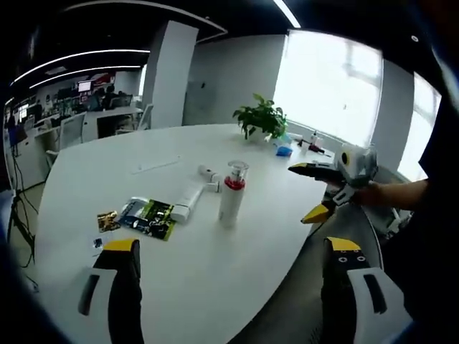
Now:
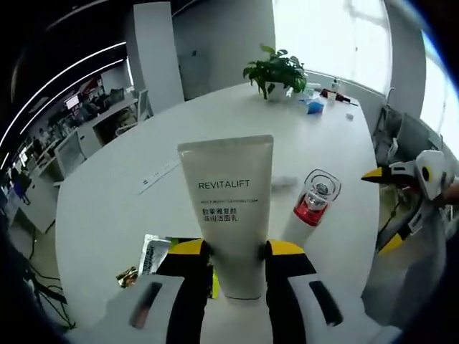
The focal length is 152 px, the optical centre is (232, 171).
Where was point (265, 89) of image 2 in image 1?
[247, 130]
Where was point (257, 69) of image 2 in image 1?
[245, 113]
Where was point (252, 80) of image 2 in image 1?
[239, 121]
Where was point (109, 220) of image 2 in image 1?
[104, 183]
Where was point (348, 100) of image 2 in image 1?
[323, 151]
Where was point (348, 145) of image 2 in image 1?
[301, 180]
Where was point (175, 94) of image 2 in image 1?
[175, 118]
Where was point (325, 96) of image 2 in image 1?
[300, 145]
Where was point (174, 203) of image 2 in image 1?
[157, 184]
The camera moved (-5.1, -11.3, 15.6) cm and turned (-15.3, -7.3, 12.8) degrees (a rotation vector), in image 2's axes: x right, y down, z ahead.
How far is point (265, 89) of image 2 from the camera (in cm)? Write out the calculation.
In image 1: (247, 130)
Lens distortion: too large to triangulate
Depth by eye ≈ 76.9 cm
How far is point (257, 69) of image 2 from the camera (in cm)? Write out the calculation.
In image 1: (245, 113)
Lens distortion: too large to triangulate
Depth by eye ≈ 72.9 cm
